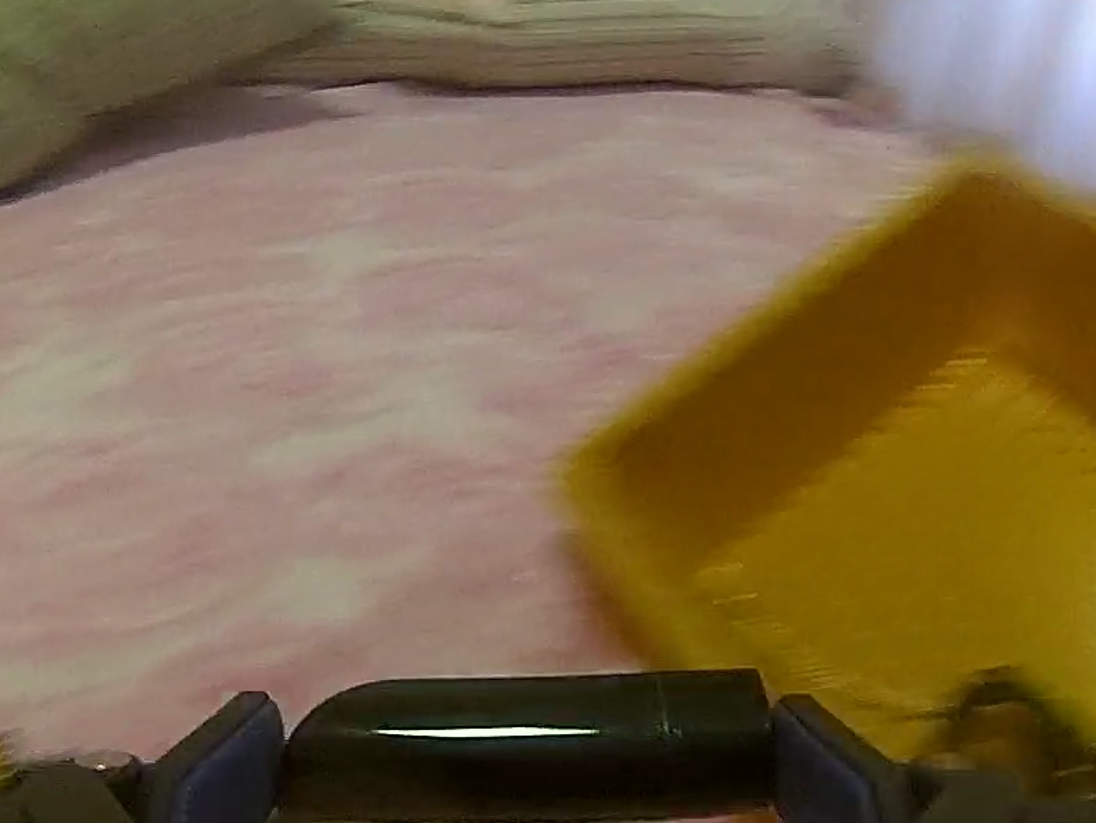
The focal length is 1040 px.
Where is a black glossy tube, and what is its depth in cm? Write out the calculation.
Position in the image: (529, 740)
Endpoints: (282, 757), (774, 742)
Apparent size = √((774 - 282)² + (757 - 742)²) = 492 px
Physical size ≈ 6.5 cm
Depth = focal length · physical size / apparent size = 1040 · 6.5 / 492 = 13.7 cm
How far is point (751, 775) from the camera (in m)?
0.127
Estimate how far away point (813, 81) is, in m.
1.134
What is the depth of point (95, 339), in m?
0.442
